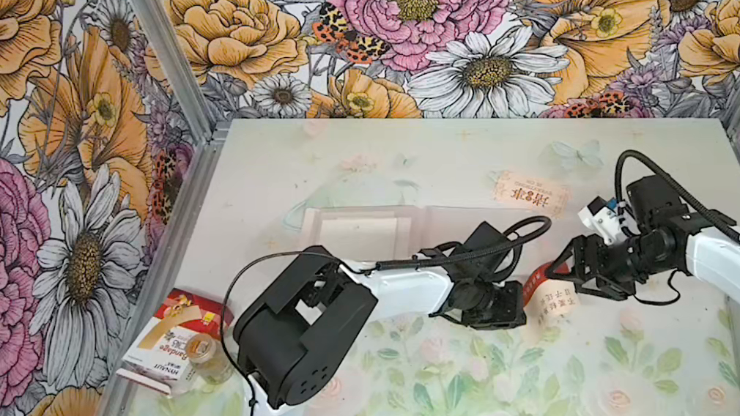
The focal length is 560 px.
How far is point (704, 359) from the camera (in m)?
0.903
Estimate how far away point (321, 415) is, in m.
0.848
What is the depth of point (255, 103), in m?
1.243
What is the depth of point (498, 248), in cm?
79.4
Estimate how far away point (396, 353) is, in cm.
90.5
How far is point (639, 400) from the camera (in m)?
0.862
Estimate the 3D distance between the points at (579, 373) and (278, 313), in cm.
54.4
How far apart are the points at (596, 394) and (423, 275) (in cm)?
39.9
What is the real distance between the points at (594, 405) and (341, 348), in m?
0.499
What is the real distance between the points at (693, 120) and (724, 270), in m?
0.754
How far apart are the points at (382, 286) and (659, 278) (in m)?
0.406
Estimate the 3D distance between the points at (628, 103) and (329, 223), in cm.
70.7
